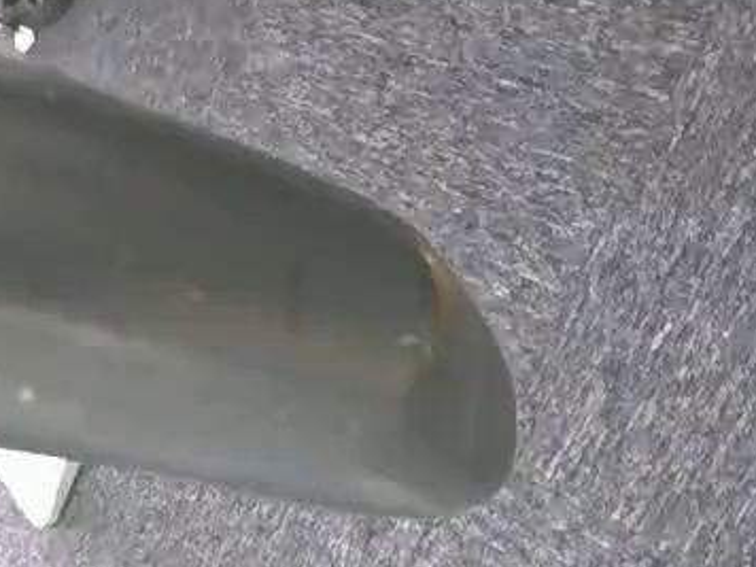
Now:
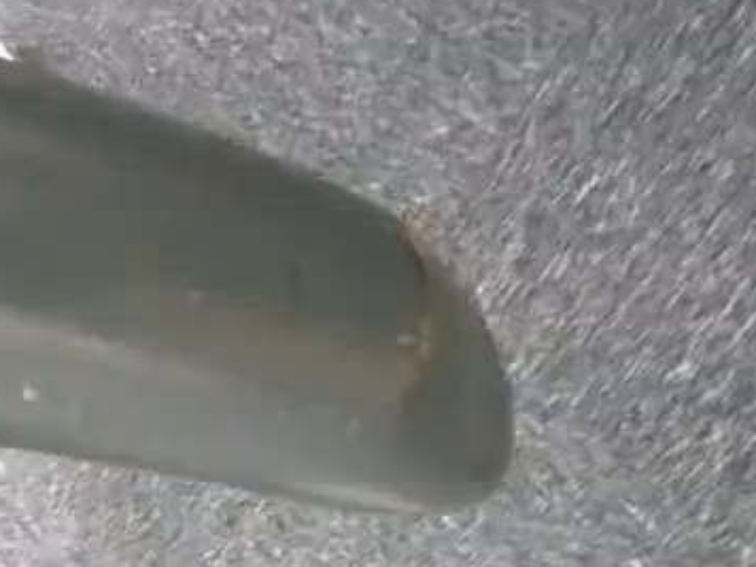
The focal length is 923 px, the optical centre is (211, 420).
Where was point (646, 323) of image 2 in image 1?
[749, 464]
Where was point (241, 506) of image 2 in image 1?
out of view
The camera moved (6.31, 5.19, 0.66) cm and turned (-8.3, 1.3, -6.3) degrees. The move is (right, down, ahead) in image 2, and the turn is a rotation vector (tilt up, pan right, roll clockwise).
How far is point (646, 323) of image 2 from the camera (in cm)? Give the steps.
Match in image 1: (749, 464)
Lens distortion: small
Corrected for the turn = (749, 464) rotated by (8.3, -1.3, 6.3) degrees = (720, 388)
Disparity in x = 720 - 646 = 74 px
Pixels from centre = 720 - 211 = 509 px
Depth = (focal length * move right - pixels from centre * move ahead) / disparity = (923 * 6.31 - 509 * 0.66) / 74 = (5824.13 - 335.94) / 74 = 5488.19 / 74 = 74.2 cm
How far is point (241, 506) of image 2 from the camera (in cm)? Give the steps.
Match in image 1: out of view, so can't triangulate
Depth by eye: about 103.0 cm
